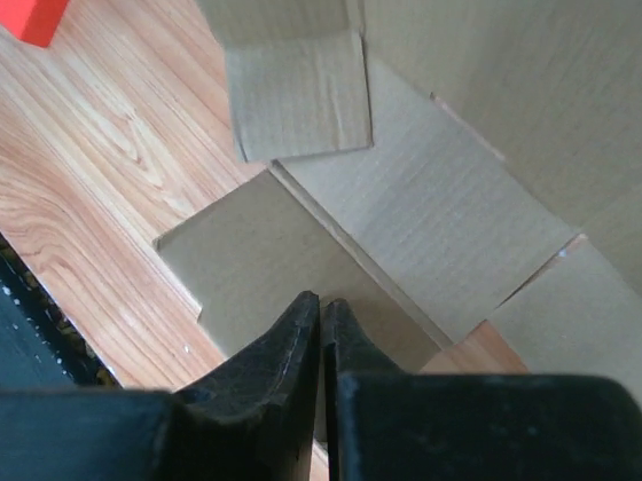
depth reading for the surface at (20, 88):
9.0 inches
the surface at (381, 334) camera range:
6.1 inches
the surface at (316, 276) depth estimate:
6.3 inches
